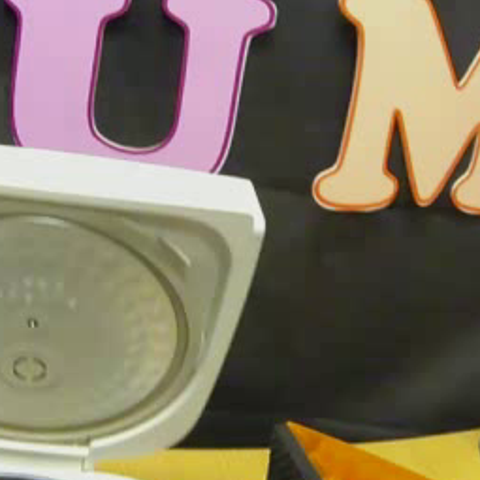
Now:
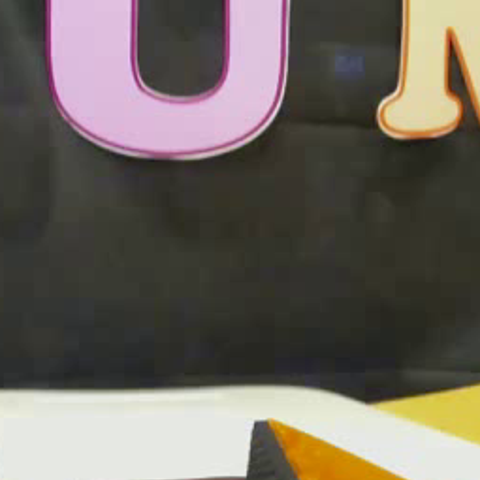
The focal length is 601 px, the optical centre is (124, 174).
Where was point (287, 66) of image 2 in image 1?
[233, 131]
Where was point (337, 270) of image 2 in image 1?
[256, 321]
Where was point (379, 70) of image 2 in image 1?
[322, 143]
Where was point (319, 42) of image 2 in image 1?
[269, 110]
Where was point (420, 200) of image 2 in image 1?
[347, 267]
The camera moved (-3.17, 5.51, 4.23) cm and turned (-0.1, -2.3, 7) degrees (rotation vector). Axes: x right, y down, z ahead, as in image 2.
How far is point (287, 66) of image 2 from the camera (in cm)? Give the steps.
Match in image 1: (233, 131)
Lens distortion: too large to triangulate
Depth by eye ≈ 60.0 cm
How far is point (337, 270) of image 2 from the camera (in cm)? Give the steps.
Match in image 1: (256, 321)
Lens distortion: too large to triangulate
Depth by eye ≈ 64.9 cm
